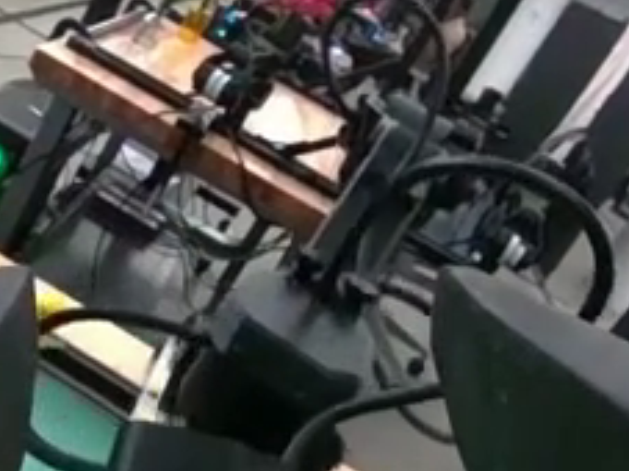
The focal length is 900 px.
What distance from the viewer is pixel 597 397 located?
7.9 centimetres

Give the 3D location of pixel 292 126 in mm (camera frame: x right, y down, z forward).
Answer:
(-58, -254, 2080)

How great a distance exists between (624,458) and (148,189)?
2.951m

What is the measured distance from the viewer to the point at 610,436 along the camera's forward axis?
78 mm

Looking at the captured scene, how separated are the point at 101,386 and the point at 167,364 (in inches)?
4.08

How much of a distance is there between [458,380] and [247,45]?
1746 millimetres

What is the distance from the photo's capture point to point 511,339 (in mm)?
91

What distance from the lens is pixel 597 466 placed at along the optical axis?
0.080m

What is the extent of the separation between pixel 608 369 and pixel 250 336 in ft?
0.836

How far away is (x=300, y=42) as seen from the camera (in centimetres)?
200.3

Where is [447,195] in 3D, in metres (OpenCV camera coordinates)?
(0.075, -0.025, 0.551)

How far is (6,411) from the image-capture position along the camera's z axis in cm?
8.8

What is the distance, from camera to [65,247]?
2557 millimetres

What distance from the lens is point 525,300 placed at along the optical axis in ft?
0.326

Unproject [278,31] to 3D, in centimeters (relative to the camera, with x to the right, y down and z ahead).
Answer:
(-8.2, -44.3, 193.6)

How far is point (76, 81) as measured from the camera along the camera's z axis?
175.6 cm

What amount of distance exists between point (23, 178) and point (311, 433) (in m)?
1.773
